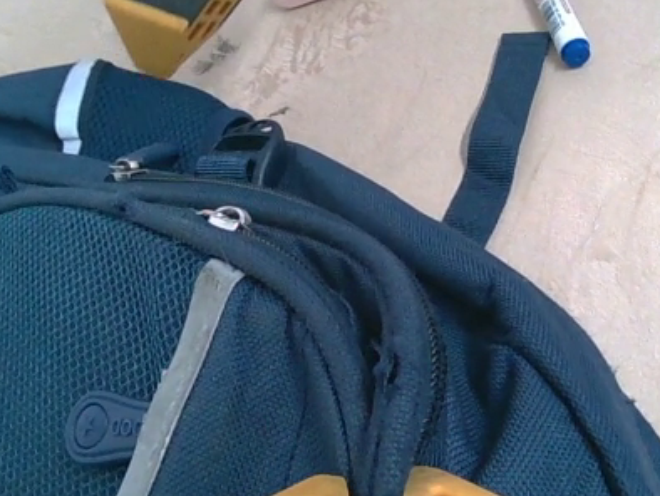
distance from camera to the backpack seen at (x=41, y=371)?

14.1cm.

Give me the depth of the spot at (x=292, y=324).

12.5cm.

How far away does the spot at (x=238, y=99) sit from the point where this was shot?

36.7cm.

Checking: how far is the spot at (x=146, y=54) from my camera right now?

25.6cm.

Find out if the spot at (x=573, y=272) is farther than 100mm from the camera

Yes.

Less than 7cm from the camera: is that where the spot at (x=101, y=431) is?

No.

